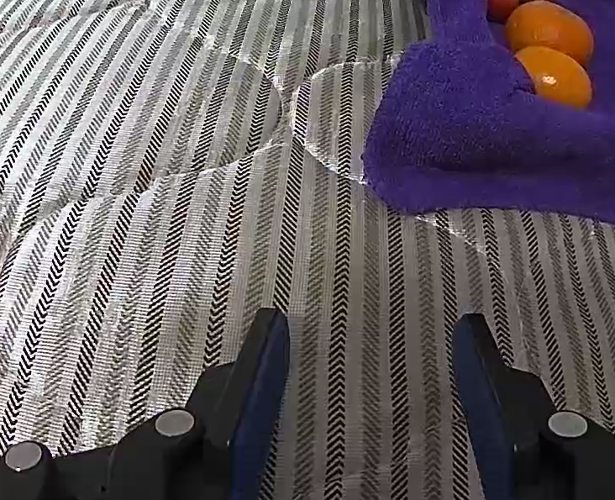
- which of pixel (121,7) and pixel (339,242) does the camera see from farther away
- pixel (121,7)
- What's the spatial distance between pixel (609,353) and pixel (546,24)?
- 5.3 inches
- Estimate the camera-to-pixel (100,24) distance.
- 7.5 inches
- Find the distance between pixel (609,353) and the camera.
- 5.4 inches
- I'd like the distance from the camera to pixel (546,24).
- 7.2 inches
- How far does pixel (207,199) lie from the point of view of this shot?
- 5.9 inches
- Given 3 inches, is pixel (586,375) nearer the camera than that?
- no
